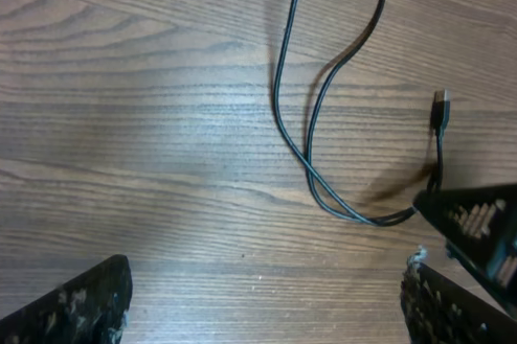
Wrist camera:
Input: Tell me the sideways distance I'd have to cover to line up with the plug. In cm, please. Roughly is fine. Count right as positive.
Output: 18
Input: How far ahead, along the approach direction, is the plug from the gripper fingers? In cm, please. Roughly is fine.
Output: 27
